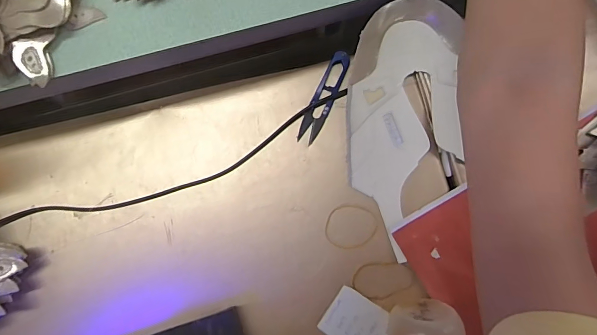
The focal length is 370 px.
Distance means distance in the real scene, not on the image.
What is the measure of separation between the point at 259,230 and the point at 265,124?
0.110 meters

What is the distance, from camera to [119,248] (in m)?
0.370

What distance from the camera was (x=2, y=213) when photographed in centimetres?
37.0

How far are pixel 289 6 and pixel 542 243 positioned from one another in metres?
0.295

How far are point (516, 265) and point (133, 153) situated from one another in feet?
1.141

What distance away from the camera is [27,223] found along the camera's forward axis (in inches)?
14.70

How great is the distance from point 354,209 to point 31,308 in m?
0.338

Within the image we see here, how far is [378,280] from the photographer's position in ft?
1.320

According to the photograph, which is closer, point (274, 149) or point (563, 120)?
point (563, 120)

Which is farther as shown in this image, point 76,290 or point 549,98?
point 76,290

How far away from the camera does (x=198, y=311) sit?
36.5 cm

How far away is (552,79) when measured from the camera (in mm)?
222

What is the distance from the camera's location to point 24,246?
0.369m

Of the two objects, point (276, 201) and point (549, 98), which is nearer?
point (549, 98)

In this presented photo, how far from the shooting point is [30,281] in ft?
1.194

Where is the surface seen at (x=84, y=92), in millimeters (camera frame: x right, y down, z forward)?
(-600, -210, 1029)

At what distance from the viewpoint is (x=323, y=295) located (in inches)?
14.65

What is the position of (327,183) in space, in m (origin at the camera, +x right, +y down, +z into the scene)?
(0.030, 0.017, 0.380)

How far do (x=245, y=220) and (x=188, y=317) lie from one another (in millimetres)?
110

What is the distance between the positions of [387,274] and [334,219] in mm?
92

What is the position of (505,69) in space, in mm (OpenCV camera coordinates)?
(132, -63, 234)
